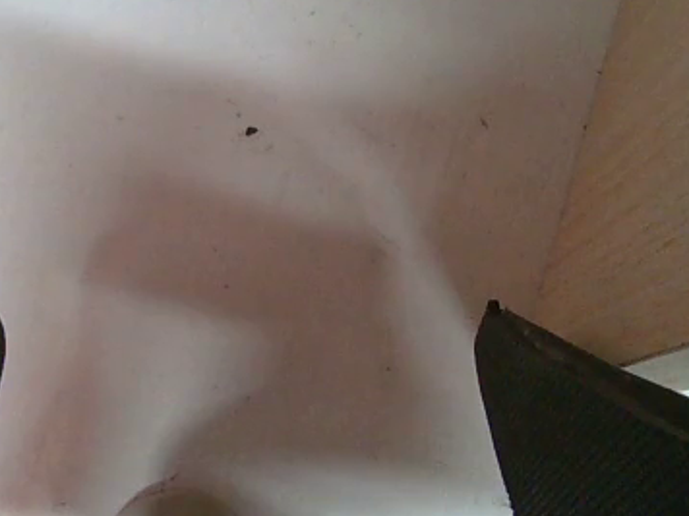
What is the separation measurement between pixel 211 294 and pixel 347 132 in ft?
0.183

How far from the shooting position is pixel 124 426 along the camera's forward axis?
0.175 metres

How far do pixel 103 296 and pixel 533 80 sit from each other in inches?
4.99

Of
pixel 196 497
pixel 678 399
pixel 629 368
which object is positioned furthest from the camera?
pixel 196 497

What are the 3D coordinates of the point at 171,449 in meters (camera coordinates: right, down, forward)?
(-0.040, 0.045, 0.175)

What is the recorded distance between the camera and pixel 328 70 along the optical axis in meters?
0.205

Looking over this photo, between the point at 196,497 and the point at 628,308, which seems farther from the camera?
the point at 196,497

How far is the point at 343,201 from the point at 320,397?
5.0 cm

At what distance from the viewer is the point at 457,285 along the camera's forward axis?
0.193 m

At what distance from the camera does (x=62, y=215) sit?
18.7 cm

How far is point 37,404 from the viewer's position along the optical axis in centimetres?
17.4

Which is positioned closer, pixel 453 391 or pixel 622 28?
pixel 453 391

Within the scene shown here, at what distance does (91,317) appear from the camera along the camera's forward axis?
181mm

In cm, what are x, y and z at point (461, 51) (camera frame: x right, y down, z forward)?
(3.1, -5.6, 21.1)

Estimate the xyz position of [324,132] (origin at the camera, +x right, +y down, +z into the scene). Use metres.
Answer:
(-0.006, -0.033, 0.200)

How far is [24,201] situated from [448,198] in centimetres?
10.9

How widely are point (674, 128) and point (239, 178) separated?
100mm

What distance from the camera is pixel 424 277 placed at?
192 mm

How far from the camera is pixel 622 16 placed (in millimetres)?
210

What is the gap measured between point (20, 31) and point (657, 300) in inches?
6.77

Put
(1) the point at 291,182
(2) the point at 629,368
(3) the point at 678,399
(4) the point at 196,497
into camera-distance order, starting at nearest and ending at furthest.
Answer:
(3) the point at 678,399, (2) the point at 629,368, (4) the point at 196,497, (1) the point at 291,182

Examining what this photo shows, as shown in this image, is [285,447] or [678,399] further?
[285,447]

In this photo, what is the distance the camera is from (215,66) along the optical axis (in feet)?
0.665
